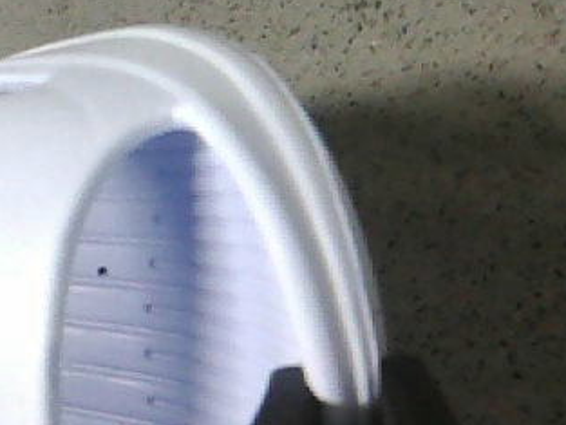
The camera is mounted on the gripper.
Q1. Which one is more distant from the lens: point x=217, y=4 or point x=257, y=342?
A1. Point x=217, y=4

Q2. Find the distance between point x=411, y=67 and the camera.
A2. 27.4 centimetres

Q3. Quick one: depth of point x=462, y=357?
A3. 23.3 centimetres

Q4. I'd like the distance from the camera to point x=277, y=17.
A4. 32.5 centimetres

